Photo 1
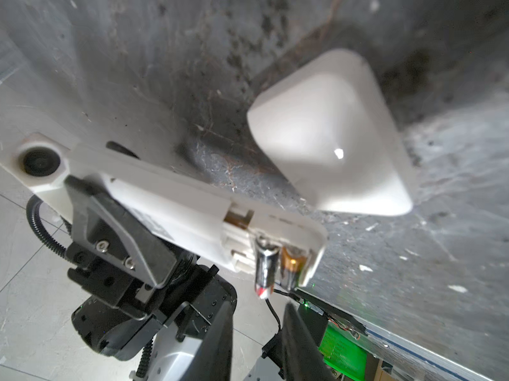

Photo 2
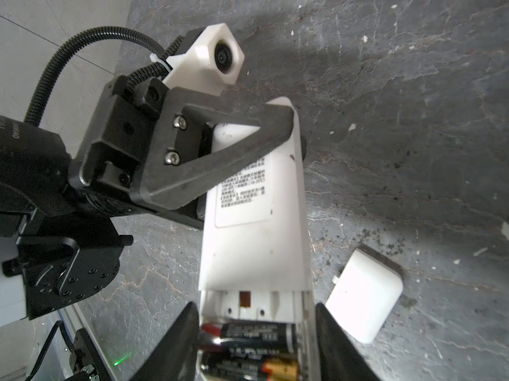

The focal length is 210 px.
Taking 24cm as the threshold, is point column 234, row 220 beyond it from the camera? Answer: no
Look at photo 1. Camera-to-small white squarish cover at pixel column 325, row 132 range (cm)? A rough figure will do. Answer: roughly 6cm
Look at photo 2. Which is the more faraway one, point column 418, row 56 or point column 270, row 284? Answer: point column 418, row 56
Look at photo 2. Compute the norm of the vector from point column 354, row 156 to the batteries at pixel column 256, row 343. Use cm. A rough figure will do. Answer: roughly 15cm
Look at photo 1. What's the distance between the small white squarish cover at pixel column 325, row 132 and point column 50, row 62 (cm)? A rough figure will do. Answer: roughly 22cm
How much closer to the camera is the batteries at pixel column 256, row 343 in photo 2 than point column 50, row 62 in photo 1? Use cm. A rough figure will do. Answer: 9cm
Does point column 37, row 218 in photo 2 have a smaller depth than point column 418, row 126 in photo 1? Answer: no
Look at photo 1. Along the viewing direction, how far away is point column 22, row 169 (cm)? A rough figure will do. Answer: roughly 15cm
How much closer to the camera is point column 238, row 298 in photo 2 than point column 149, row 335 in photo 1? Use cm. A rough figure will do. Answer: 14cm
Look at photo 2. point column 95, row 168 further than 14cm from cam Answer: no
